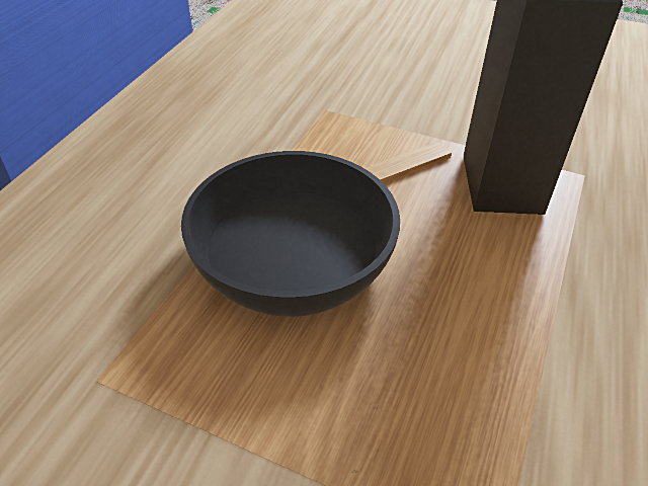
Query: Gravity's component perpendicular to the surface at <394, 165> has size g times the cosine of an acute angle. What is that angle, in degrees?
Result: 0°
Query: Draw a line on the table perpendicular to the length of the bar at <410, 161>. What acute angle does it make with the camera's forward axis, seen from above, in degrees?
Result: 31°
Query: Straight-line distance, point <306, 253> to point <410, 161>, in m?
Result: 0.125m
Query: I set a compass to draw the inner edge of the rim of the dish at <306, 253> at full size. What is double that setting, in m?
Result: 0.121m
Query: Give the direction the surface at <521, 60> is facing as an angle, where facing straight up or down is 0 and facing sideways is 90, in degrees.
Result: 90°
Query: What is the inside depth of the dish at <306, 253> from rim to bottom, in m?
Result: 0.026m
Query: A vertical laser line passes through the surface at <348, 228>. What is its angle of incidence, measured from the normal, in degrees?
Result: 0°
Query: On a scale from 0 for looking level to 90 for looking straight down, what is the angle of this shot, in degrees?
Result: 44°
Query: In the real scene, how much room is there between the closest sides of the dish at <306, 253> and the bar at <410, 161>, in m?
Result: 0.018m
